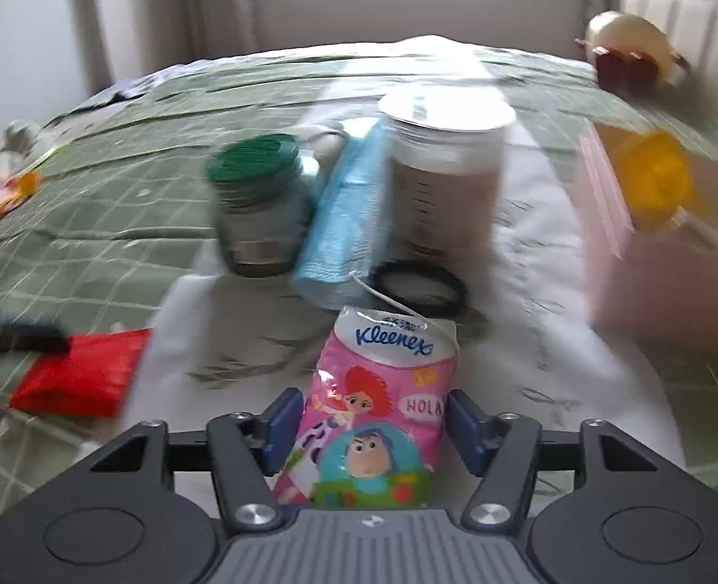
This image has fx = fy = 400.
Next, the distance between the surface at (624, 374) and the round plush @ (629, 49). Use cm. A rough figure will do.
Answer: 84 centimetres
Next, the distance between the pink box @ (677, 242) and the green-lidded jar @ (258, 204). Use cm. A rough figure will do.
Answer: 23 centimetres
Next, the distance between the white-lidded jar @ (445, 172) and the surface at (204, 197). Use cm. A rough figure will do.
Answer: 24 centimetres
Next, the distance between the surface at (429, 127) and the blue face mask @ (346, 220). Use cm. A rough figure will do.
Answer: 7 centimetres
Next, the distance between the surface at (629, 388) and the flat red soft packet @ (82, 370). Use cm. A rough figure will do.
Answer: 29 centimetres
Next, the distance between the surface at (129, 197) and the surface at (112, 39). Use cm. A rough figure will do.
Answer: 153 centimetres
